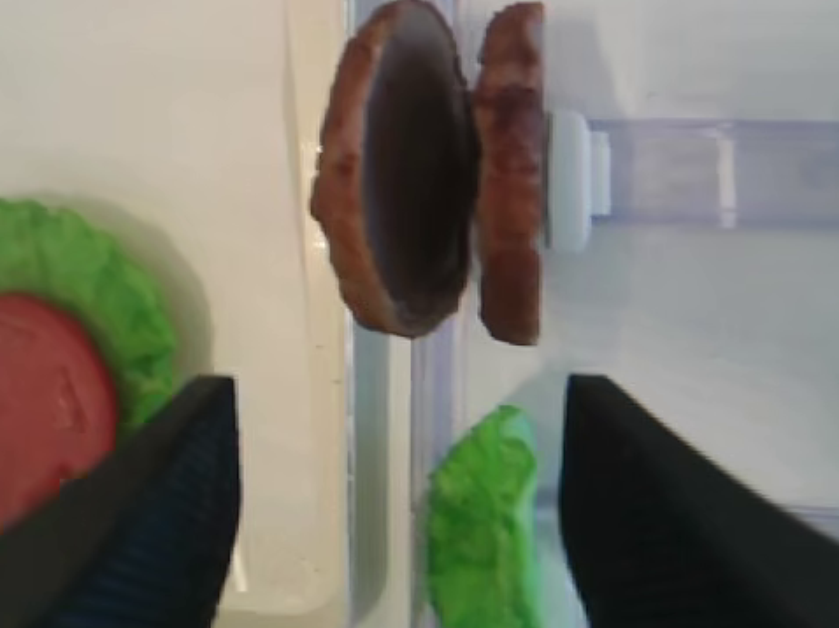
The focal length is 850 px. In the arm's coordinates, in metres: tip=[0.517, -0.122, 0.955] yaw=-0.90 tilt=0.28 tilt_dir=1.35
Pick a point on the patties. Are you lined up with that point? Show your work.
Patties: at (423, 195)
Going straight down, the gripper lands at: (479, 264)
Error right in the image ≈ -0.013 m
Error up in the image ≈ 0.023 m
Image right, in the arm's axes = (cos(yaw), sin(yaw)) = (cos(-0.90), sin(-0.90)) = (0.622, -0.783)
Image up, in the arm's axes = (-sin(yaw), cos(yaw)) = (0.783, 0.622)
Move = error right * image right + error up * image up = -0.013 * (0.622, -0.783) + 0.023 * (0.783, 0.622) = (0.010, 0.024) m
Target = tip + move = (0.517, -0.122) + (0.010, 0.024) = (0.527, -0.098) m
Distance to move = sqrt(0.010^2 + 0.024^2) = 0.026 m
Lined up (within 0.02 m)? 0.026 >= 0.02, so no
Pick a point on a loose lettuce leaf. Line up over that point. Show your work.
Loose lettuce leaf: at (485, 562)
Going straight down, the gripper lands at: (479, 264)
Error right in the image ≈ 0.004 m
Error up in the image ≈ -0.101 m
Image right, in the arm's axes = (cos(yaw), sin(yaw)) = (cos(-0.90), sin(-0.90)) = (0.622, -0.783)
Image up, in the arm's axes = (-sin(yaw), cos(yaw)) = (0.783, 0.622)
Move = error right * image right + error up * image up = 0.004 * (0.622, -0.783) + (-0.101) * (0.783, 0.622) = (-0.077, -0.066) m
Target = tip + move = (0.517, -0.122) + (-0.077, -0.066) = (0.440, -0.188) m
Distance to move = sqrt((-0.077)^2 + (-0.066)^2) = 0.101 m
Lined up before the move (within 0.02 m)? 0.101 >= 0.02, so no
